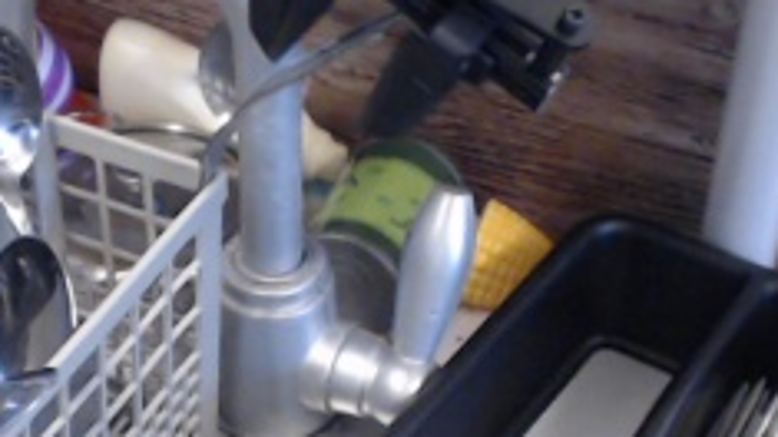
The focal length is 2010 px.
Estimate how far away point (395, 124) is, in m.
0.508
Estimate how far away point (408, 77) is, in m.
0.490
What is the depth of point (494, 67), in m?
0.483
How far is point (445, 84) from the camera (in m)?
0.486
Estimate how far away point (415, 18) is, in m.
0.488
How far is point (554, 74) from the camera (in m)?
0.480
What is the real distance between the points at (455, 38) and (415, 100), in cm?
2.5
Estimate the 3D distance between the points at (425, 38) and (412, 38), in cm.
0.4
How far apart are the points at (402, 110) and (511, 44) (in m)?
0.035
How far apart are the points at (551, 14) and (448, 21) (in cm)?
2.5
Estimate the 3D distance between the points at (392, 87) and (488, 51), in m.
0.028
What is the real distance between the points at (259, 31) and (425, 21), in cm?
5.5
